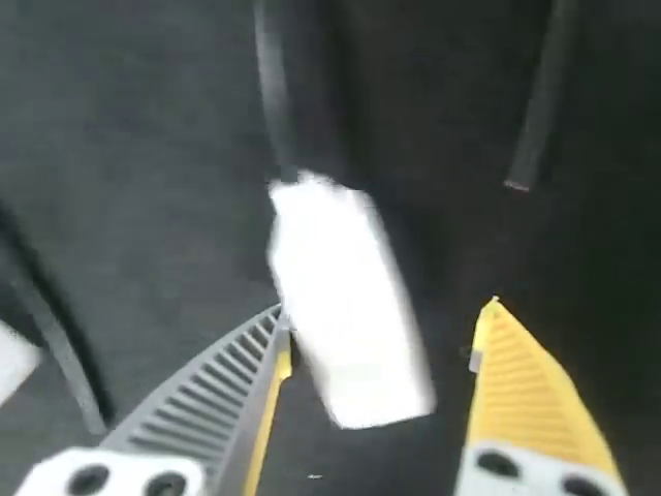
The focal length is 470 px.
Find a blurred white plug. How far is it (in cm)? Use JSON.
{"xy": [346, 311], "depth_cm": 10.5}
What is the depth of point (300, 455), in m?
0.144
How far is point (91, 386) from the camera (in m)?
0.136
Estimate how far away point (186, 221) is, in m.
0.119
